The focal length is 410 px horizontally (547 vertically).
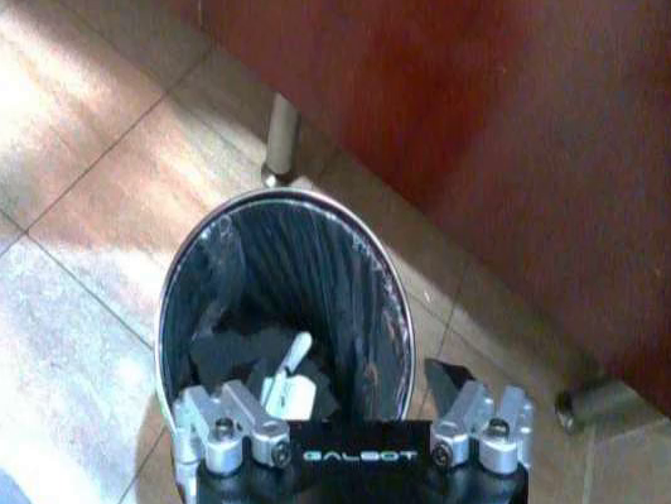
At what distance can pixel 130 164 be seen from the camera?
2.274ft

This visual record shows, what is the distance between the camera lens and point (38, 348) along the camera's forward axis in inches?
21.67

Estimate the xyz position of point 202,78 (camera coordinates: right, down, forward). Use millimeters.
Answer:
(-266, -258, 804)

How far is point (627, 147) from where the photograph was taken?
39.3 centimetres

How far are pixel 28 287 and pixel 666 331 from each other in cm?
82.6

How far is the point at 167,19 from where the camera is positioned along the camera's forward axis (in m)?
0.845

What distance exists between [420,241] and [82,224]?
0.581 metres

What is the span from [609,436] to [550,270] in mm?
330

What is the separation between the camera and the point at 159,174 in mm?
699

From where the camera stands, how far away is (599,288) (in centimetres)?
48.7

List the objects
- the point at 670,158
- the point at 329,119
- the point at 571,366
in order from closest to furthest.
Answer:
1. the point at 670,158
2. the point at 329,119
3. the point at 571,366

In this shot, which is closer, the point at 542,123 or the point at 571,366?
the point at 542,123

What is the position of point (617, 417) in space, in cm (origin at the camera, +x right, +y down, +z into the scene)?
(44.0, 19.3, 65.3)

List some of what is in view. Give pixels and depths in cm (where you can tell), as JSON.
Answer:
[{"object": "white wrapper", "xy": [288, 383]}, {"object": "trash bin", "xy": [387, 278], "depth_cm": 41.0}]

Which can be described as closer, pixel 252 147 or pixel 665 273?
pixel 665 273

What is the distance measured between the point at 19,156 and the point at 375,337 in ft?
2.034

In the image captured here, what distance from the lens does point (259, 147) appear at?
0.774m

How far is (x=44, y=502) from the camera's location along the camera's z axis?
489 millimetres
